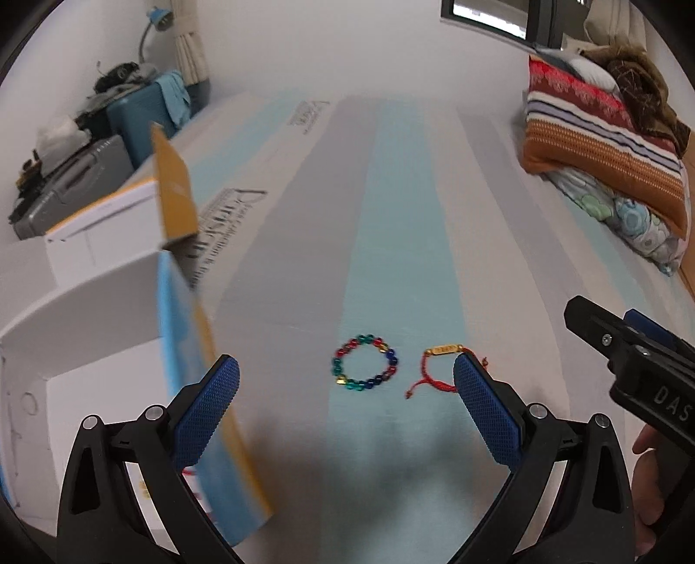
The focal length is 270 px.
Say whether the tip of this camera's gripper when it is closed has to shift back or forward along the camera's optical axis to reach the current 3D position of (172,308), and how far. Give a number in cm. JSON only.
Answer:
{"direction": "forward", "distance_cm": 3.6}

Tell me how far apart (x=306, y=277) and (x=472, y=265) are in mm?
237

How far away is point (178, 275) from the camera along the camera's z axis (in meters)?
0.208

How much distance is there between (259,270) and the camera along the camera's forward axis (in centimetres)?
33.6

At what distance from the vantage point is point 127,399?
20.5 cm

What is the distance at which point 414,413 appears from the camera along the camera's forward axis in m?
0.227

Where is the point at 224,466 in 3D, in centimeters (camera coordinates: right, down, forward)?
(-8.1, 12.2, 13.7)

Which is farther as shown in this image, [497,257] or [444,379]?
[497,257]

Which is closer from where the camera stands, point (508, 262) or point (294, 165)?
point (508, 262)

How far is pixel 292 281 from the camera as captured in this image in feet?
1.075

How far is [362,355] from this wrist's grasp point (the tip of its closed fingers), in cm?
14.2

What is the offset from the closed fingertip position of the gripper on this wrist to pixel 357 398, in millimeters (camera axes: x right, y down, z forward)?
(12, 73, 107)

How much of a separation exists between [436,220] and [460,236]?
50 mm

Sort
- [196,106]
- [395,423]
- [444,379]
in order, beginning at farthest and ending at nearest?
1. [196,106]
2. [444,379]
3. [395,423]

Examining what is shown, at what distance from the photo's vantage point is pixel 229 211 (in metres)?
0.427

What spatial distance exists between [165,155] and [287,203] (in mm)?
246

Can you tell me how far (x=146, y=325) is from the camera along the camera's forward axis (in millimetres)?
235

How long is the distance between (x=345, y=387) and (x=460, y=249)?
0.893ft

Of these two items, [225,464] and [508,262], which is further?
[508,262]

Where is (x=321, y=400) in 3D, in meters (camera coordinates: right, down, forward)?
(-0.022, 0.109, 0.236)

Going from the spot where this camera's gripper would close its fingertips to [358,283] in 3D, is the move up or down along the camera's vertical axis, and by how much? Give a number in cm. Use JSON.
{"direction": "up", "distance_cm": 3.7}

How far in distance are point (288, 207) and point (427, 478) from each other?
16.89 inches

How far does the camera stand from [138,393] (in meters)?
0.213

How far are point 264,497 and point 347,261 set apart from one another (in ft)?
0.959

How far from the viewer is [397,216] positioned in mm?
425

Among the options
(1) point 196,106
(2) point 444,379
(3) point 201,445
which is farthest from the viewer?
(1) point 196,106

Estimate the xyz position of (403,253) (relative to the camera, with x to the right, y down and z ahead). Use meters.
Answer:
(0.082, -0.045, 0.368)
